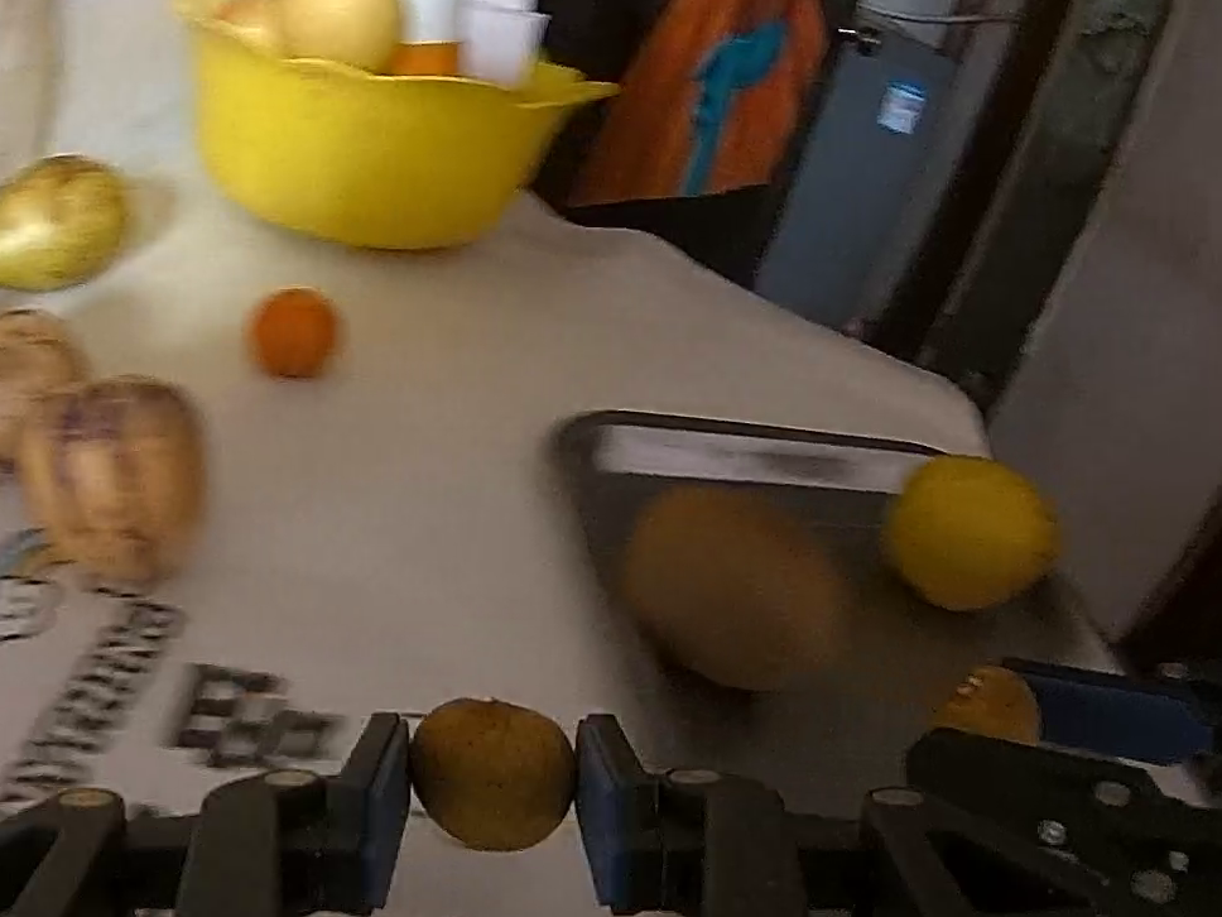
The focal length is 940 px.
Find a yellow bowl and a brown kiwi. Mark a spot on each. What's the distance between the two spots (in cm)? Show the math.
Yellow bowl: at (383, 168), depth ≈ 38.2 cm
Brown kiwi: at (736, 585), depth ≈ 23.9 cm
Difference across the image ≈ 20.0 cm
Depth difference = 38.2 − 23.9 = 14.3 cm
Straight-line distance = √(difference across the image² + depth difference²) = √(20.0² + 14.3²) = 24.6 cm
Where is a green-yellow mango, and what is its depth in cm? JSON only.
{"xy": [48, 225], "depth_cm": 30.7}
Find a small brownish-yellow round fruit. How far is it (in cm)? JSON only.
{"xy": [492, 755], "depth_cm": 14.3}
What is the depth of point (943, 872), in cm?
7.7
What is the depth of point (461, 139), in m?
0.378
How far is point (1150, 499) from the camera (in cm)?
102.4
